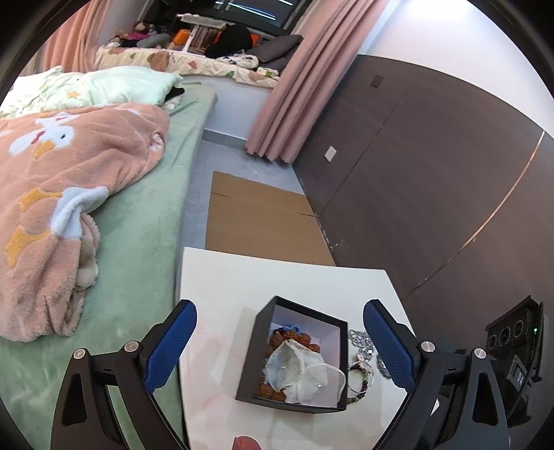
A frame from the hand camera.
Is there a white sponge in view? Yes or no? No.
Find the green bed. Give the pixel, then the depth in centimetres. column 145, row 222, 28.0 cm
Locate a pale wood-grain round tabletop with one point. Not in view.
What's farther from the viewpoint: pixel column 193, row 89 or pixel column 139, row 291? Pixel column 193, row 89.
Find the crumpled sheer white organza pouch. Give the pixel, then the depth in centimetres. column 301, row 376, 19.0 cm
